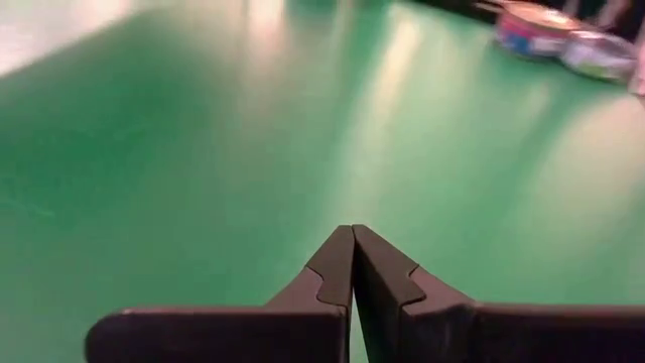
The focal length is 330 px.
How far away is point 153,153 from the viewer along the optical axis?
7.51 inches

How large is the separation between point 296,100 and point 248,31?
0.126 meters

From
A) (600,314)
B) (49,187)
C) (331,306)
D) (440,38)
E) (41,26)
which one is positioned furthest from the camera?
(440,38)

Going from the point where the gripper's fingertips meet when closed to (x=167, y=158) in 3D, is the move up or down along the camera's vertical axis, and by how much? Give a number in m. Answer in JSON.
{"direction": "up", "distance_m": 0.034}

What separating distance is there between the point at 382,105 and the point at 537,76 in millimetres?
234

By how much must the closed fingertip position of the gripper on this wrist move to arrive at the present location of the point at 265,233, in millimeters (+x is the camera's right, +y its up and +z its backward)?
(-40, -6, -57)

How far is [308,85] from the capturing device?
10.80 inches

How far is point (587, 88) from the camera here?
0.380m

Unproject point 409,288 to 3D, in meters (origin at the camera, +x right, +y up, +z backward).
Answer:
(0.016, -0.020, -0.063)

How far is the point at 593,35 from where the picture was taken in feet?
1.329

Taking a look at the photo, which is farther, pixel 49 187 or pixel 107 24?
pixel 107 24

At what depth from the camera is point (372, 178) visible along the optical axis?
0.208 m

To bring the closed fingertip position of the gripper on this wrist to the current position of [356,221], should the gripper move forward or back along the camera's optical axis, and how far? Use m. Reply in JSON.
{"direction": "forward", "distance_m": 0.073}

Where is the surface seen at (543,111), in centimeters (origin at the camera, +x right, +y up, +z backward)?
(21.6, 7.2, -31.9)

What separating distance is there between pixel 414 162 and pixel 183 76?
18.7cm

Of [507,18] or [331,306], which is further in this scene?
[507,18]

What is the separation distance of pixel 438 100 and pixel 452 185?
0.366 ft

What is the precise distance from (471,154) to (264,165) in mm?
155

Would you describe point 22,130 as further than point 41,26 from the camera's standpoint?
No

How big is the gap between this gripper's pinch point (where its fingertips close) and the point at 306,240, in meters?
0.062

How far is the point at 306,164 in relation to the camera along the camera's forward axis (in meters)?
0.207

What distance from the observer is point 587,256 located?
0.194 metres

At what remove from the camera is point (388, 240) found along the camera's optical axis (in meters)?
0.177

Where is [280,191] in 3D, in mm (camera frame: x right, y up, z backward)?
(-25, -4, -188)

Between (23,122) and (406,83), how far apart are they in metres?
0.286

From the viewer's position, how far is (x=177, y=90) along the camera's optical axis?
239 millimetres

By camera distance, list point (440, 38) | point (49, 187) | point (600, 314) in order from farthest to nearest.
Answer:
1. point (440, 38)
2. point (49, 187)
3. point (600, 314)
